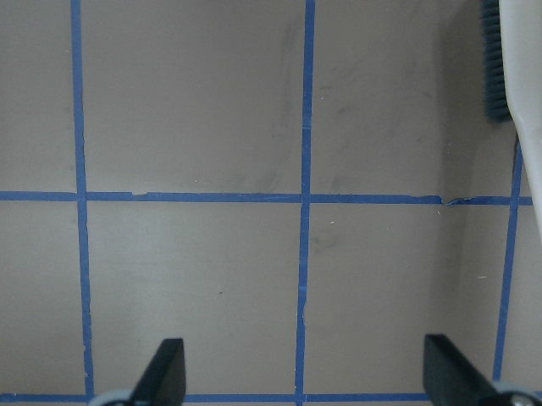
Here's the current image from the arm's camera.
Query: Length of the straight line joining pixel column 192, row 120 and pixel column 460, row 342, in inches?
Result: 16 in.
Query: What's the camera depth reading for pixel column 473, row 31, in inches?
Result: 16 in.
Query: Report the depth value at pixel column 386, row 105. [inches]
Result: 17 in.
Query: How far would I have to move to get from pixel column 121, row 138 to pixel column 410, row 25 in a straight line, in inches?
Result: 13 in.
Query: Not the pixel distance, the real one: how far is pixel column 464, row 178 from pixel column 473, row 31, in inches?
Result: 6 in.
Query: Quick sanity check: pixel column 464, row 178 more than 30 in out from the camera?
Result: No.
